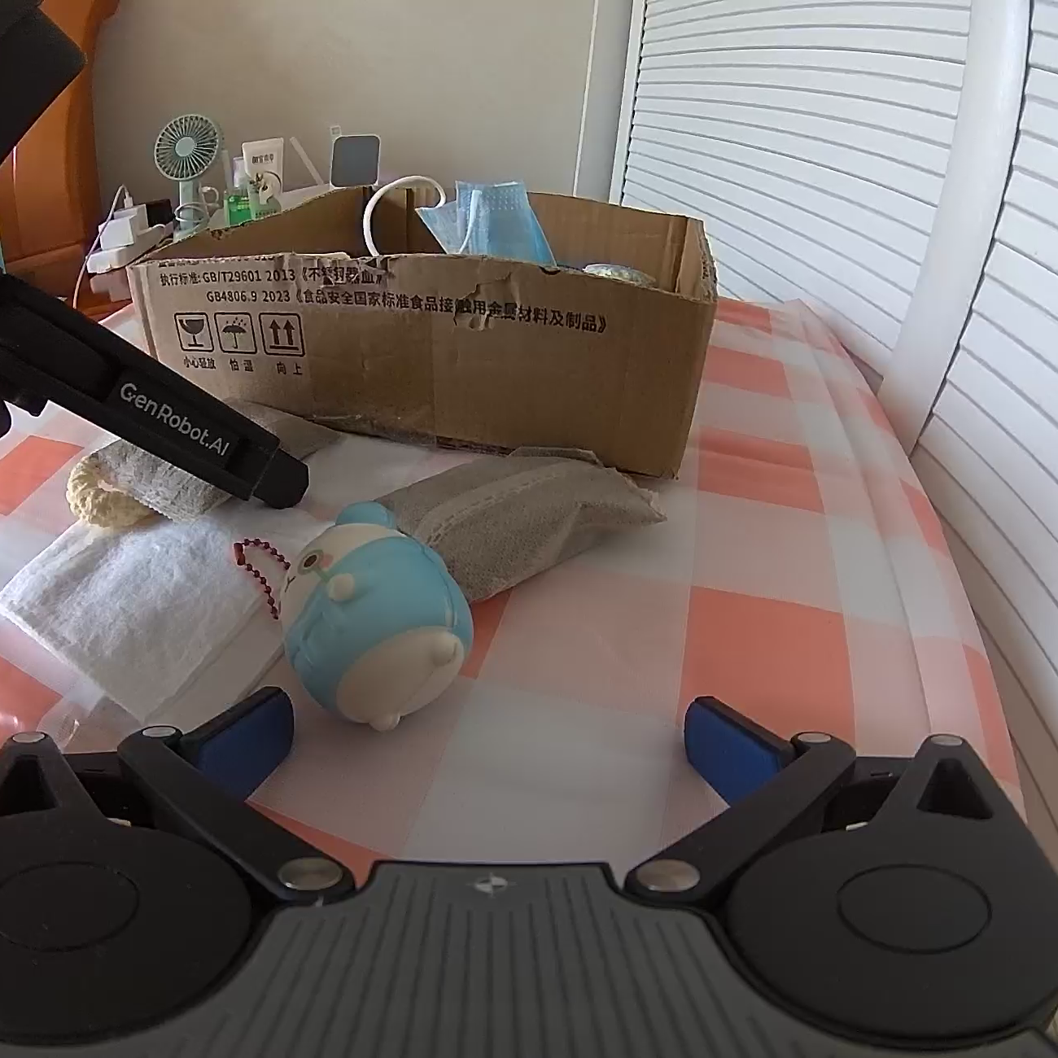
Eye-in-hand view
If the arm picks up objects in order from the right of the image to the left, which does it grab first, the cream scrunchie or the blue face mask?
The blue face mask
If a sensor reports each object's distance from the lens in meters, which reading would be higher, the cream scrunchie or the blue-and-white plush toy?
The cream scrunchie
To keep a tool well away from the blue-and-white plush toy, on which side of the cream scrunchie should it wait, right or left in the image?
Left
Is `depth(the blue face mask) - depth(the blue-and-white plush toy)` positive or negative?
Positive
